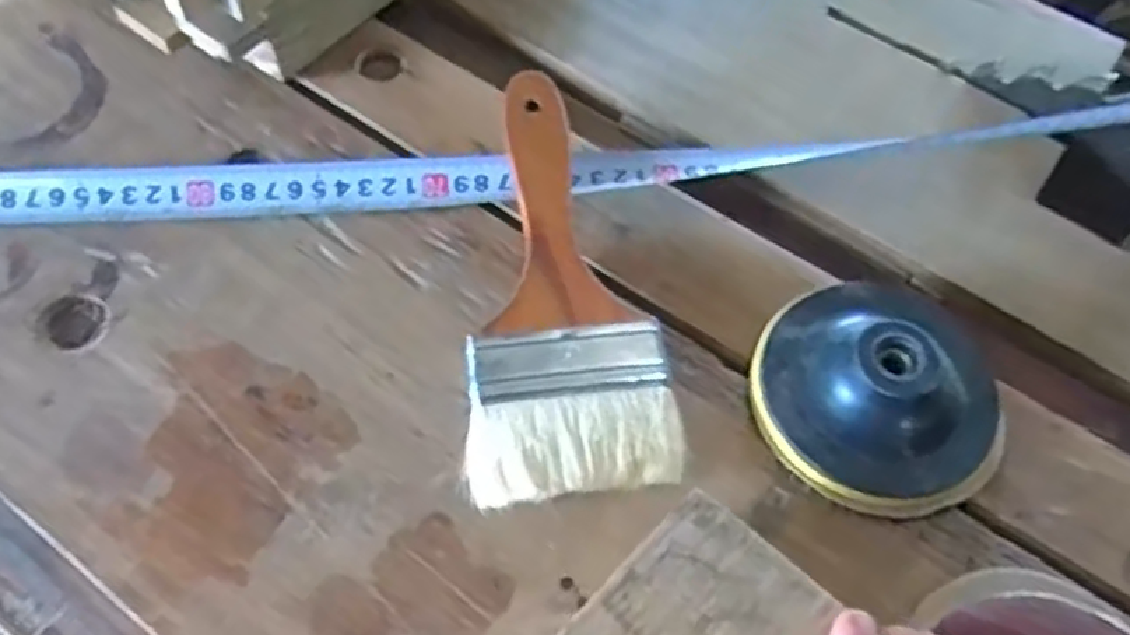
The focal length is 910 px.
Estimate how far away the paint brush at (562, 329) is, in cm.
36.3
